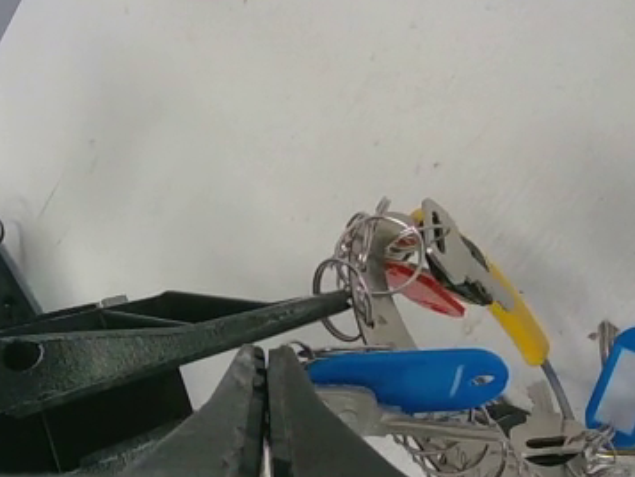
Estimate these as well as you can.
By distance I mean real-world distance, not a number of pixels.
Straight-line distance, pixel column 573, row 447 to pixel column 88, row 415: 17.5 cm.
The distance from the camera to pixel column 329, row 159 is 38.6 cm.
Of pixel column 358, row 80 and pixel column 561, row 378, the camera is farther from pixel column 358, row 80.
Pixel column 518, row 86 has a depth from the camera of 33.0 cm.
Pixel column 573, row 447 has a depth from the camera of 25.7 cm.
